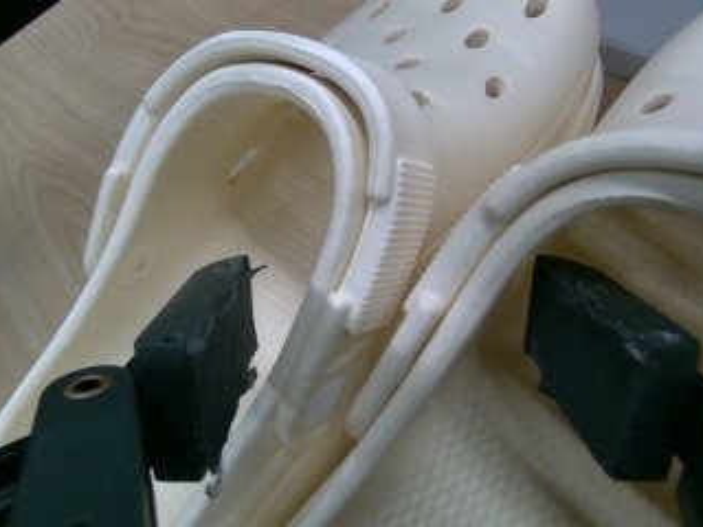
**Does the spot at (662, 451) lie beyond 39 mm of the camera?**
Yes.

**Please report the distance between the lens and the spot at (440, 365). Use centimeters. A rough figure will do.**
Close to 9 cm.

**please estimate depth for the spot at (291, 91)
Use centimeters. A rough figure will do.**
Its depth is about 10 cm.

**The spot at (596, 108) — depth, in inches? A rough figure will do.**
7 in.

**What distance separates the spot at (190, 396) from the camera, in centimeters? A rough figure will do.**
The depth is 7 cm.

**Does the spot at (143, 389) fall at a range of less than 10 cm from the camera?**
Yes.

